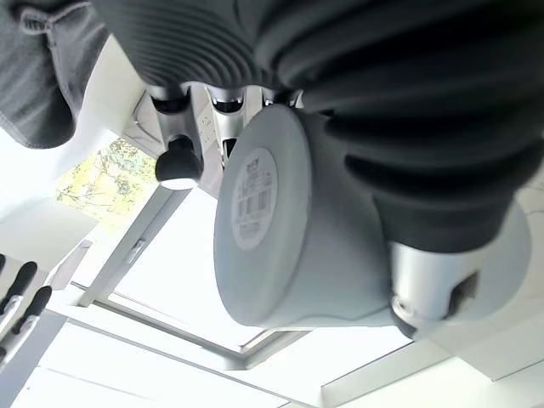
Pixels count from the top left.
I'd like the distance from the camera to the point at column 479, row 219. Give it in cm. Roughly is fine.
About 6 cm
Please tell me the depth of the point at column 266, row 285 as seen from the camera. Give it in cm. Roughly is fine.
About 8 cm
Which has more distance from the camera: the point at column 356, row 169 or the point at column 52, row 87?
The point at column 52, row 87
